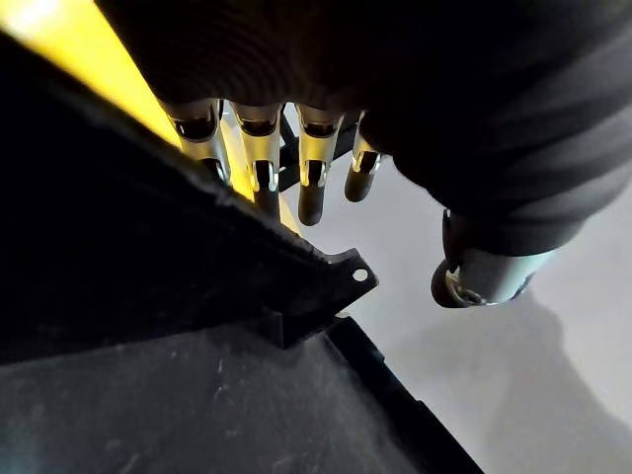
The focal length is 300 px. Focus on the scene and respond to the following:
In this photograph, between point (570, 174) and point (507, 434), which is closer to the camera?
point (570, 174)

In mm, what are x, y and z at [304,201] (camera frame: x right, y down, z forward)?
(-10, -25, 163)

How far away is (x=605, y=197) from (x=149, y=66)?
3.65 inches

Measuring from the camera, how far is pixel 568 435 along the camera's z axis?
1.546 feet

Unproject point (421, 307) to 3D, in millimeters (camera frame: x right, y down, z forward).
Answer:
(192, 116, 581)

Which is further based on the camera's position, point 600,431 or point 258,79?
point 600,431

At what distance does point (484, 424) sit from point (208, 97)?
2.038 feet

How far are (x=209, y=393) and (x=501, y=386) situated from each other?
594 mm

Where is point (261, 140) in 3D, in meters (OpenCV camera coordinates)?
(-0.025, -0.044, 0.123)

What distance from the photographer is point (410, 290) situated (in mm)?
596

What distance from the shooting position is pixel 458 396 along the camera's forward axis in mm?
523

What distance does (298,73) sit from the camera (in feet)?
0.197

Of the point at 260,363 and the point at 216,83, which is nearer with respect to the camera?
the point at 216,83

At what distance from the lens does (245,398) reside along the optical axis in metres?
0.075

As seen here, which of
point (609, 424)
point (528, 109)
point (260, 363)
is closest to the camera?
point (528, 109)

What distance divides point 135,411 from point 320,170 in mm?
120

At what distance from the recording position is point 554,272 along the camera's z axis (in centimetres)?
54.5

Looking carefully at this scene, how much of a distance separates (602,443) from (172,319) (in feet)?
2.232

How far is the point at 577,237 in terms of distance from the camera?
550 mm

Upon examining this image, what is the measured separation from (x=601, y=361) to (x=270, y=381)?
0.638 metres

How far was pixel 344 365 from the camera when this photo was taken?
17.0 centimetres

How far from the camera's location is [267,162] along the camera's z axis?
0.136 meters

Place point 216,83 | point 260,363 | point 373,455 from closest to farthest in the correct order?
1. point 216,83
2. point 260,363
3. point 373,455
